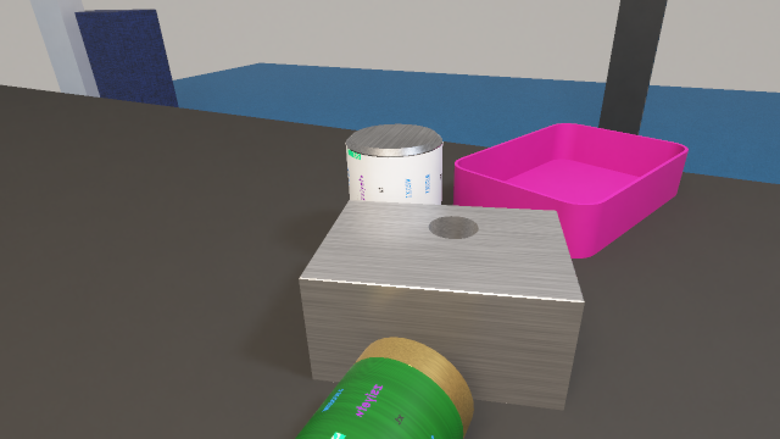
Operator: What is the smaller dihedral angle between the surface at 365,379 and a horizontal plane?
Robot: around 18°
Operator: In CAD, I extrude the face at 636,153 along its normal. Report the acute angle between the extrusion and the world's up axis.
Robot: around 90°
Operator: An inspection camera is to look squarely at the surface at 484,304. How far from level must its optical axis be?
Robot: around 0°
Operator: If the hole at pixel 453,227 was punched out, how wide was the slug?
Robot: around 3cm
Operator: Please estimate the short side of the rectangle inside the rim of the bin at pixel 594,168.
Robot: around 15cm
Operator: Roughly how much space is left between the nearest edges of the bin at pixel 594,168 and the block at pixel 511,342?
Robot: around 7cm
